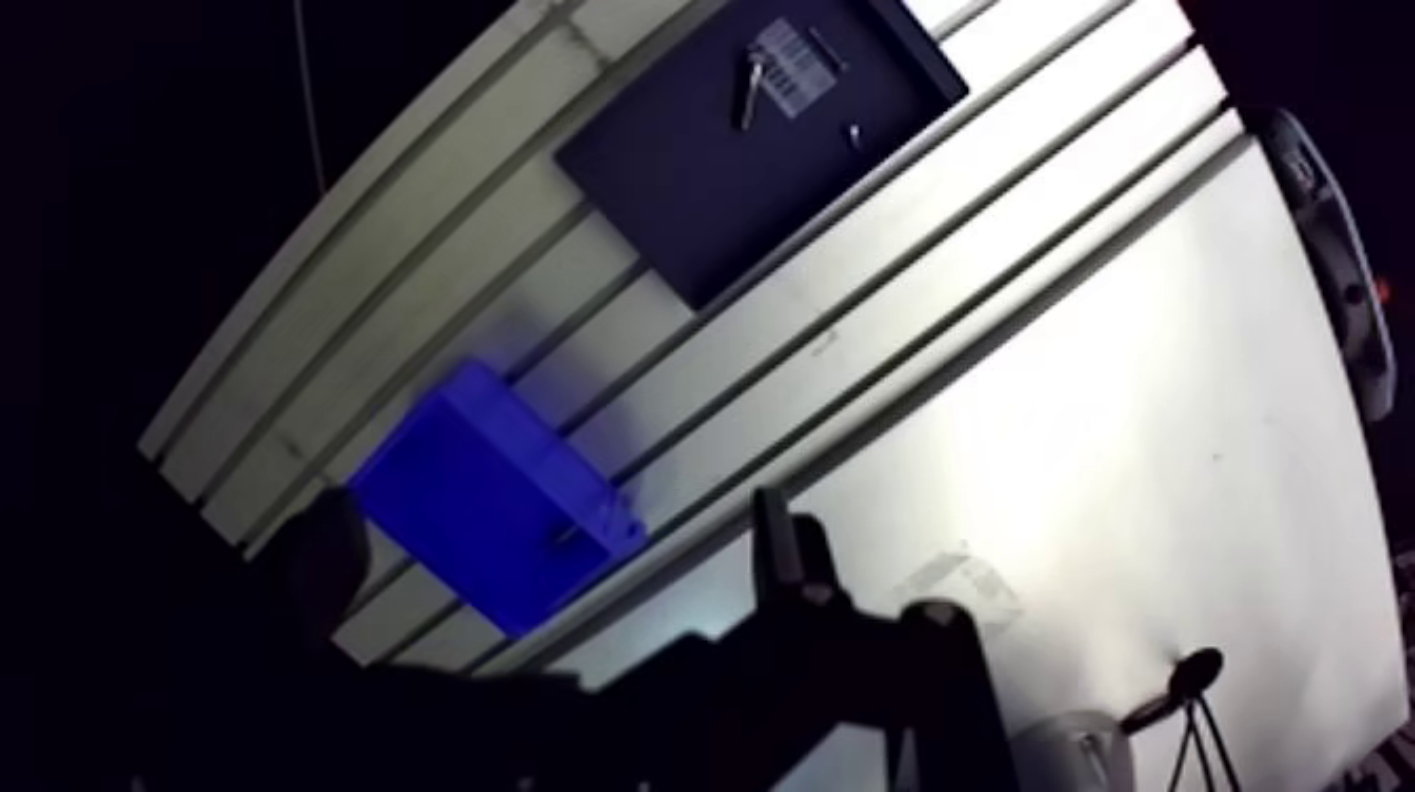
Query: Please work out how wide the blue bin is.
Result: Around 11.8 centimeters across.
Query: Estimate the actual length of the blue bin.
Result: Probably 16.7 centimeters.
